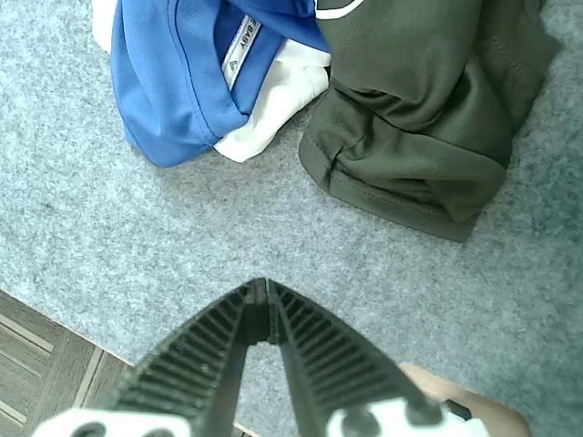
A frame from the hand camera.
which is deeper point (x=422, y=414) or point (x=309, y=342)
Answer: point (x=309, y=342)
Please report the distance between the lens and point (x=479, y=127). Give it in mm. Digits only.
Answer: 194
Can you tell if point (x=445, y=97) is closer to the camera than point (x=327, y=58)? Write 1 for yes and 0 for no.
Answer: 1
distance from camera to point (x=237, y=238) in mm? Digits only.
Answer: 267
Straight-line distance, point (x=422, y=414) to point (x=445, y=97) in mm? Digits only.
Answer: 161
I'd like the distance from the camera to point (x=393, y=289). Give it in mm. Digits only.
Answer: 247
